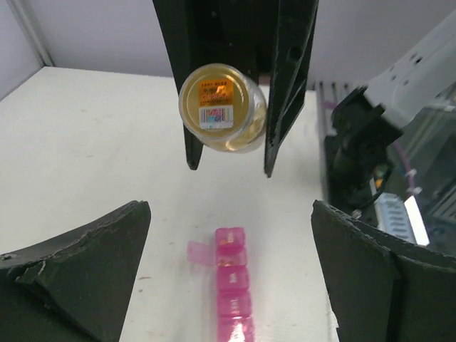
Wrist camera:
The round gold lid located at <216, 103>: how wide? -> That'd be about 3.8 centimetres.
